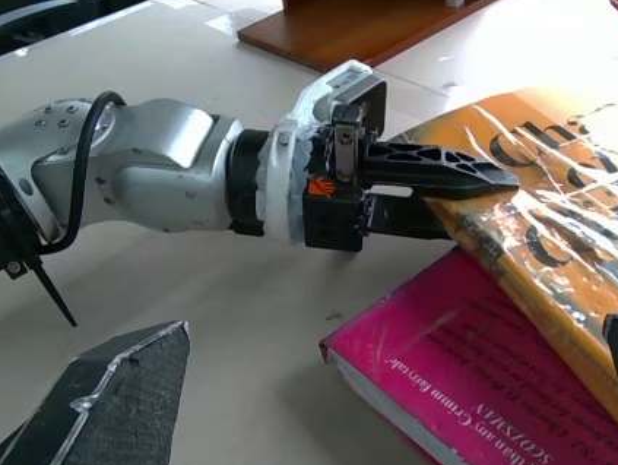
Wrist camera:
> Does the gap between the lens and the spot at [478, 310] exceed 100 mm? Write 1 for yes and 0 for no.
1
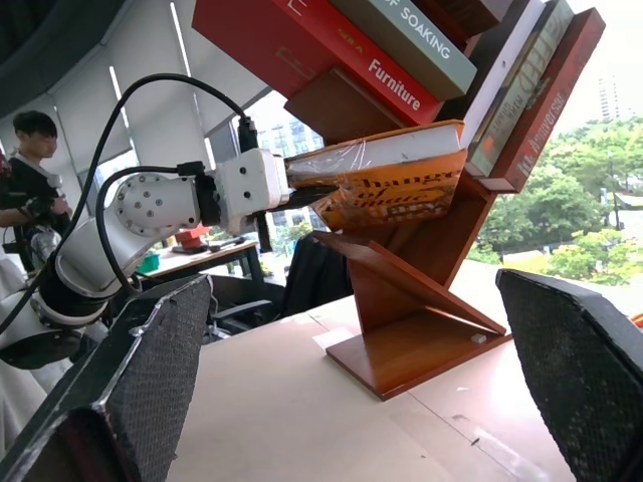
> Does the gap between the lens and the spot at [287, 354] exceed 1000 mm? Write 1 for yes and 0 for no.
0
